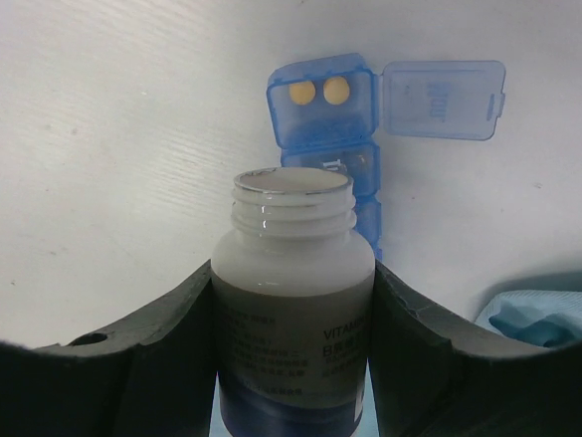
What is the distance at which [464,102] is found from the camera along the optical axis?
12.7cm

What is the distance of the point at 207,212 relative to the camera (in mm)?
198

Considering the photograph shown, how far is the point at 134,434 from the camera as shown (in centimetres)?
6.9

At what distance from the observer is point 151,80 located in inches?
6.11

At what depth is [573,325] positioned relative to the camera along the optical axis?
23.2 cm

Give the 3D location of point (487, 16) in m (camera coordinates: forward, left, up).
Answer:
(0.140, -0.072, 0.074)

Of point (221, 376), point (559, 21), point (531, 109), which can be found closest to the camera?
point (221, 376)

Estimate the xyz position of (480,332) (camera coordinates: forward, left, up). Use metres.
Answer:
(0.079, -0.039, -0.024)

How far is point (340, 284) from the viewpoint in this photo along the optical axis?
0.100 metres

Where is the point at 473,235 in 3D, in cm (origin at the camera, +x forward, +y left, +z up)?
(21.0, -10.0, -0.9)

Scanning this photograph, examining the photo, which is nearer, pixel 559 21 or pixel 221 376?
pixel 221 376

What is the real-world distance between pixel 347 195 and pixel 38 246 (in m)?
0.188

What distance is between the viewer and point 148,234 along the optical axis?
20.7 cm

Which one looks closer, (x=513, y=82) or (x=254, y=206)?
(x=254, y=206)

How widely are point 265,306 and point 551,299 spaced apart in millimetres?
195

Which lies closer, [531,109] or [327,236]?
[327,236]

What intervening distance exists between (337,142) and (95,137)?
4.18 inches

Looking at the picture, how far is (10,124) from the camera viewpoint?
167mm

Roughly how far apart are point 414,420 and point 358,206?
0.104m

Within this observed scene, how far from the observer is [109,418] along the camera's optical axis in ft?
0.200

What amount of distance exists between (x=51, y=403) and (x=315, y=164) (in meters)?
0.123

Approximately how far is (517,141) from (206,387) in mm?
165

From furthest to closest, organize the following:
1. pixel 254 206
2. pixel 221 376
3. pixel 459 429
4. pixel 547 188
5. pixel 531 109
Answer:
pixel 547 188, pixel 531 109, pixel 221 376, pixel 254 206, pixel 459 429
